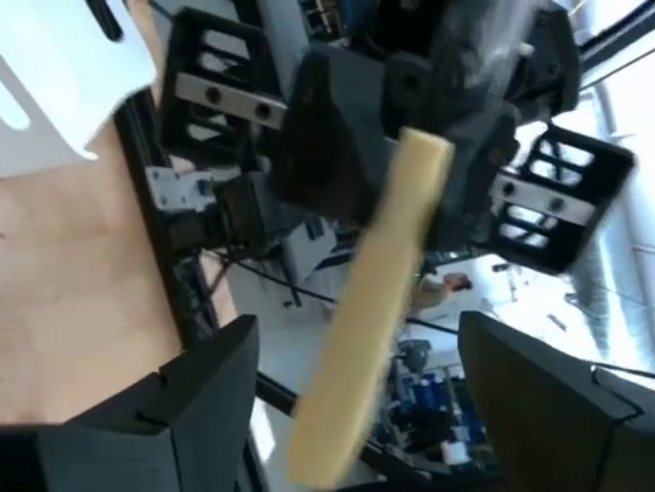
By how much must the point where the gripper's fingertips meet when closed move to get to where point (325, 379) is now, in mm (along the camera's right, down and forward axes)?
(-7, 15, 7)

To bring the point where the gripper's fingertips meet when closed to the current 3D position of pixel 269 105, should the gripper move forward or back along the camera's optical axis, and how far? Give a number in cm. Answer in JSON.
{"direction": "forward", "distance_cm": 6.3}

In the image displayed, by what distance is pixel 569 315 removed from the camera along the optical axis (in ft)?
13.269

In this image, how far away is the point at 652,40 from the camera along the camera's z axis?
6.582ft

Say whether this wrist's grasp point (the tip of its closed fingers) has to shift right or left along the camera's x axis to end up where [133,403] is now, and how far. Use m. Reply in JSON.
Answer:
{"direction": "left", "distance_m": 0.035}

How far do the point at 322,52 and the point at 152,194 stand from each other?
0.393 m

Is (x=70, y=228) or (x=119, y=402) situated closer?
(x=119, y=402)

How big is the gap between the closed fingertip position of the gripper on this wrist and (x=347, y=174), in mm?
45

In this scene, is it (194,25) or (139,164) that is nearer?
(194,25)

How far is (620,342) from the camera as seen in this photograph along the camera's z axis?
12.278 ft

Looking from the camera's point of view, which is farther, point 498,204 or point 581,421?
point 498,204

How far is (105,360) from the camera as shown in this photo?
378 millimetres

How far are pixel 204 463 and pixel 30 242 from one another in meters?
0.338

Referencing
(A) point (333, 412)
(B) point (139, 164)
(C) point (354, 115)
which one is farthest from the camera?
(B) point (139, 164)

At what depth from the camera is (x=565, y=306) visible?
407.4 centimetres

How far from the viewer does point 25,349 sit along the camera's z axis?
11.89 inches

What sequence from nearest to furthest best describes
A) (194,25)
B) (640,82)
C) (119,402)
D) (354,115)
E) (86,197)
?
(119,402), (354,115), (194,25), (86,197), (640,82)

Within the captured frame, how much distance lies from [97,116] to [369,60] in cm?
29.7

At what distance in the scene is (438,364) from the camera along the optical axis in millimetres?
4862

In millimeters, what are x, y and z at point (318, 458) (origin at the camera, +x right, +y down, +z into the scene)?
(-2, 57, 119)

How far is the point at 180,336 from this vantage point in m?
0.506

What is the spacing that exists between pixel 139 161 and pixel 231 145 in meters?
0.356

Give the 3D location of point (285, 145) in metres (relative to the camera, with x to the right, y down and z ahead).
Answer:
(-0.015, -0.036, 0.160)

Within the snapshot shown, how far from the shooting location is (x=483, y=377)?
9.3 cm

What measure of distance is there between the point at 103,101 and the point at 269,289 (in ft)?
10.006

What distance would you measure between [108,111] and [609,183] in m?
0.376

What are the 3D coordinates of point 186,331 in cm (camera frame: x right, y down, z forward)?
(-16.3, 9.9, 50.5)
